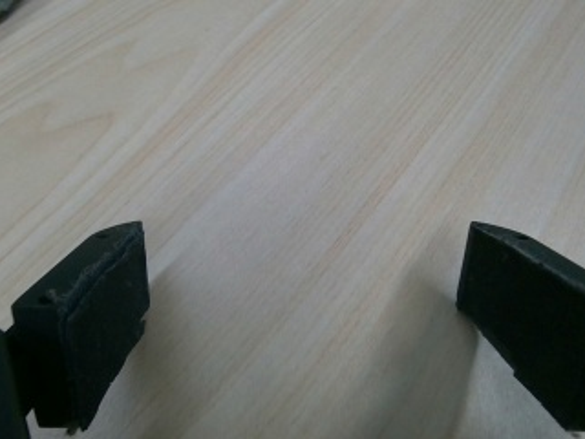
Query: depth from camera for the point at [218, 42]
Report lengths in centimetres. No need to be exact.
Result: About 15 centimetres from the camera.
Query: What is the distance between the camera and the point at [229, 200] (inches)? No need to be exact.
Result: Around 5 inches.
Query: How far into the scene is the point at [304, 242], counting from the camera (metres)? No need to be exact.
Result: Depth: 0.11 metres.
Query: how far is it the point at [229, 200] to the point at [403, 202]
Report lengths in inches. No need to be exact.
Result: Close to 2 inches.
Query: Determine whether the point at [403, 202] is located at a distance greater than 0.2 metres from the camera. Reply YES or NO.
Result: NO
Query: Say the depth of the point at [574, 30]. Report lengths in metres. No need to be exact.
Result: I'd say 0.16 metres.
